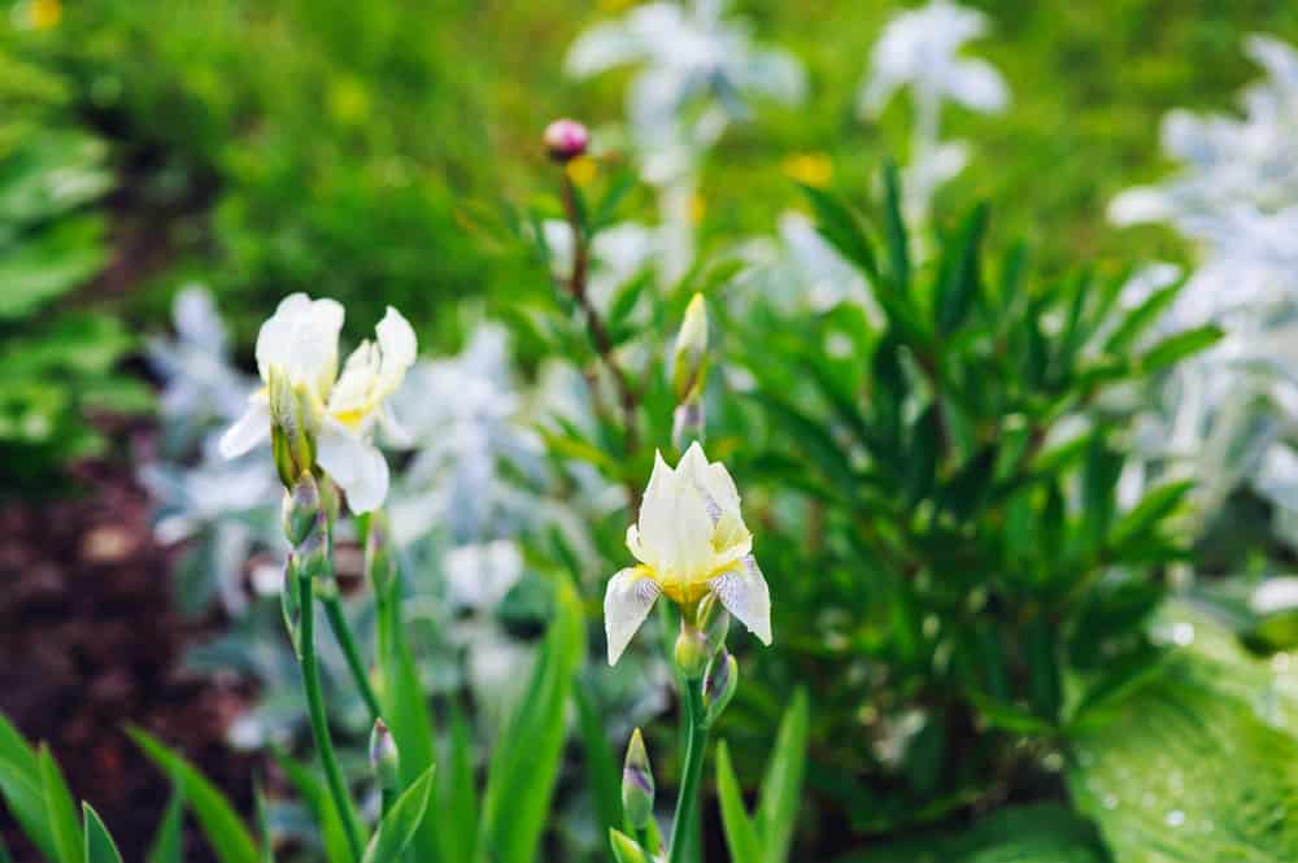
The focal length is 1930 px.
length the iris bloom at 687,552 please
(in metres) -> 0.093m
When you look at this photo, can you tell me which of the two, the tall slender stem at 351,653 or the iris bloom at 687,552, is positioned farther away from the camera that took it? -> the tall slender stem
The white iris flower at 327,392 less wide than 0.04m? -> no
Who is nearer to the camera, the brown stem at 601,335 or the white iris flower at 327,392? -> the white iris flower
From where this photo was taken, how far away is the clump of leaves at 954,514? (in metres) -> 1.129m
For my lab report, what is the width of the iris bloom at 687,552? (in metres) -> 0.060m
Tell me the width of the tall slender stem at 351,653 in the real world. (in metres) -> 0.007m
